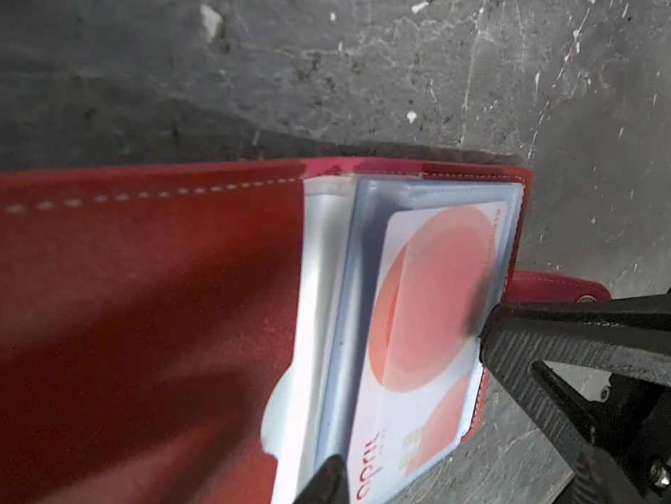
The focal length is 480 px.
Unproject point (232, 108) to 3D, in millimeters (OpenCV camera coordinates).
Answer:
(-18, -26, 98)

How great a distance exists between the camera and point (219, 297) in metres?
0.10

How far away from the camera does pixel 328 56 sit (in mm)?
107

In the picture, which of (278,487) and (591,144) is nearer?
(278,487)

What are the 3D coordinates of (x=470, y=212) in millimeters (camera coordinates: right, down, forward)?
(40, -11, 136)

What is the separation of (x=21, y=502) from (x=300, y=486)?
61 millimetres

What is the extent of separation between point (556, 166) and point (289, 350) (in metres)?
0.14

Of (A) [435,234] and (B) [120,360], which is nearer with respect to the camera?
(B) [120,360]

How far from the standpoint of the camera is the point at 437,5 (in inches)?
4.73

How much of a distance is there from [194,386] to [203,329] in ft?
0.04

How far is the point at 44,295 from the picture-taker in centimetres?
8.0

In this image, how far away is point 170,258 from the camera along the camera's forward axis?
90 millimetres

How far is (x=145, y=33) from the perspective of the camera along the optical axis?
8.6 cm

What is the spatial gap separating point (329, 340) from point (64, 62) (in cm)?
7.1

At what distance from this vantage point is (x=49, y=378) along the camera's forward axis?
84mm

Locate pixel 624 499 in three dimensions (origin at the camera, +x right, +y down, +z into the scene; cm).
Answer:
(4.6, 3.7, 7.0)

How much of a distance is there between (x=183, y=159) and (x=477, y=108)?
0.290ft

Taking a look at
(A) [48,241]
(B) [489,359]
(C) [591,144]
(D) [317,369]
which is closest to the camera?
(A) [48,241]

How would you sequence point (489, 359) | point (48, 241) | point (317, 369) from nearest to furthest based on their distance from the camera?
point (48, 241), point (317, 369), point (489, 359)

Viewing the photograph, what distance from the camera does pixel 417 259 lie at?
126 mm

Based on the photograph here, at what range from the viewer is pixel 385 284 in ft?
0.40

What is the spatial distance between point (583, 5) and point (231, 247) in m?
0.16

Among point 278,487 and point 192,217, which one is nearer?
point 192,217
